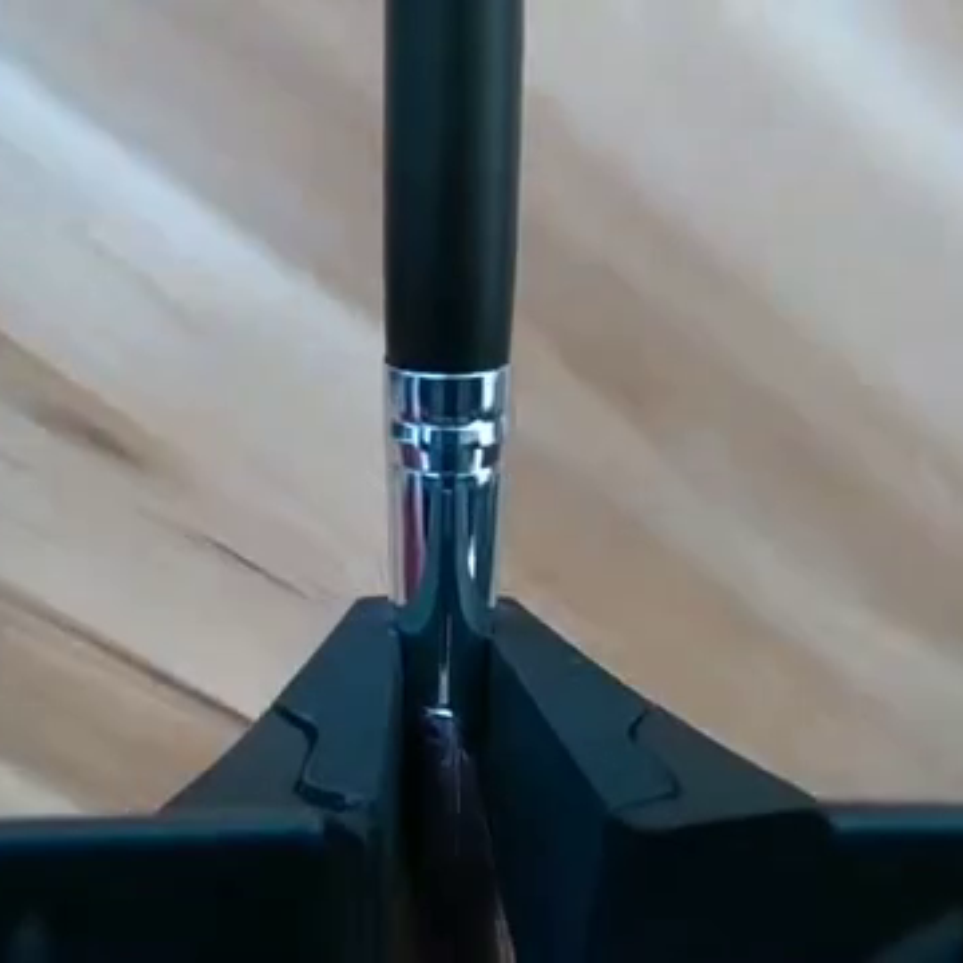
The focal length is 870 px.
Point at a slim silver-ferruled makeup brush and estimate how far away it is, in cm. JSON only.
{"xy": [456, 38], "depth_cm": 7.8}
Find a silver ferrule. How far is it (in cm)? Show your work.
Pixel: (442, 405)
Edges: (446, 375), (446, 707)
Size in the image = 707 − 375 = 332 px
Real size ≈ 3.5 cm
Distance = focal length × real size / size in the image = 870 × 3.5 / 332 = 9.2 cm
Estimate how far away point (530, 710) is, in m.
0.08
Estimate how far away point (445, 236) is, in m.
0.08
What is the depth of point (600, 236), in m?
0.17
